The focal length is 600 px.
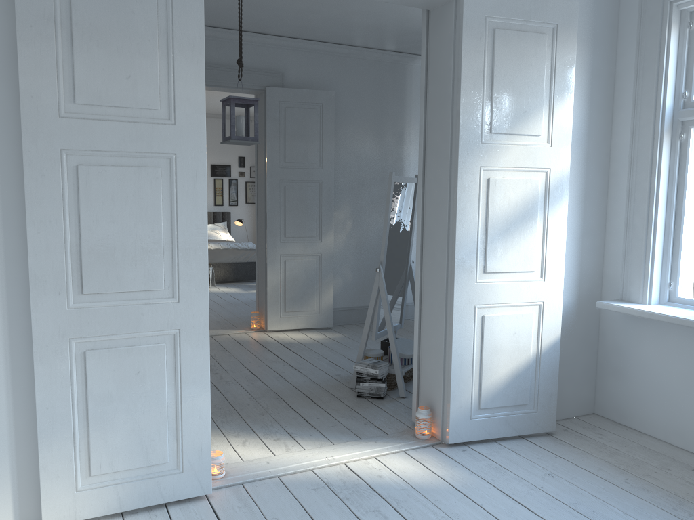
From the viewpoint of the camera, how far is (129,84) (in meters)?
2.31

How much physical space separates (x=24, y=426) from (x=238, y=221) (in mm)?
8581

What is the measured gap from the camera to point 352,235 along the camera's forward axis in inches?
247

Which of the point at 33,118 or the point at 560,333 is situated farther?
the point at 560,333

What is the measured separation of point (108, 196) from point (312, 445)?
1687mm

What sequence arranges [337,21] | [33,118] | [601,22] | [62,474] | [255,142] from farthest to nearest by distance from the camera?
1. [337,21]
2. [255,142]
3. [601,22]
4. [62,474]
5. [33,118]

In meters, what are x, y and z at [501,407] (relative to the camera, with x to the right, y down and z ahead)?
(0.85, 0.75, 3.28)

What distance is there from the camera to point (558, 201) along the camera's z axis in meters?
3.23

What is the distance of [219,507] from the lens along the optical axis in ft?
8.42

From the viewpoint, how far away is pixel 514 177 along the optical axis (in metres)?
3.14

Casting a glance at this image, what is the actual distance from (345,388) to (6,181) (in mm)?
2590

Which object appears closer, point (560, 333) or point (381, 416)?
point (560, 333)

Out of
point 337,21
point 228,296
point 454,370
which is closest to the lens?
point 454,370

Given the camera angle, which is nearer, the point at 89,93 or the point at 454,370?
the point at 89,93

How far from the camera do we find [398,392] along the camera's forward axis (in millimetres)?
4121

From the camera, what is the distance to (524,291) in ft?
10.6

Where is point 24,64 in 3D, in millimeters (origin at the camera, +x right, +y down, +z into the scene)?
(-1154, -738, 2147)

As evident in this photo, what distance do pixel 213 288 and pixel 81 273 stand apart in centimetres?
645

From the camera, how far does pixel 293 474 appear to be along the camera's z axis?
2887 mm

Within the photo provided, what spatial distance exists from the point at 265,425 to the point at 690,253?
2.54 metres

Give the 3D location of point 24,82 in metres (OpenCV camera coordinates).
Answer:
(-1.15, -0.68, 2.15)

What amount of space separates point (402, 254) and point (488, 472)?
5.87 ft

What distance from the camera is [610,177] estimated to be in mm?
3576
